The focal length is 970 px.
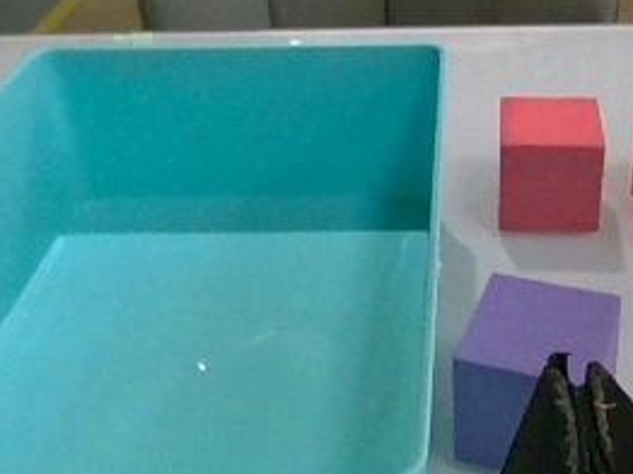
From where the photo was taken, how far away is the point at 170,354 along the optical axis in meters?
0.497

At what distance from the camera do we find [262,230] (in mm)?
578

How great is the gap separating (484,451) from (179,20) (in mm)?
655

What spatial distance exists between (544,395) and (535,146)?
0.442 meters

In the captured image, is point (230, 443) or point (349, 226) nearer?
point (230, 443)

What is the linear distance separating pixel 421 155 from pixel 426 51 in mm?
66

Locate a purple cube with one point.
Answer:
(535, 363)

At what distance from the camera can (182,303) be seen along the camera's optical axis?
531 millimetres

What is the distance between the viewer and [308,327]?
0.503 metres

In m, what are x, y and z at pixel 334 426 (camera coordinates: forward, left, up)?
(0.443, -0.009, -0.084)

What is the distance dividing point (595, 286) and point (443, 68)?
14.3 cm

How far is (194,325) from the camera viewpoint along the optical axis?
1.689ft

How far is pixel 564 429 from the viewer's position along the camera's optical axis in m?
0.086

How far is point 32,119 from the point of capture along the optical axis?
557mm

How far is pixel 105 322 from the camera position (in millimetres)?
524

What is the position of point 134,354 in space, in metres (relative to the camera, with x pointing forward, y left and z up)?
(0.500, 0.088, -0.057)

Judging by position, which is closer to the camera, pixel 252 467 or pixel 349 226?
pixel 252 467
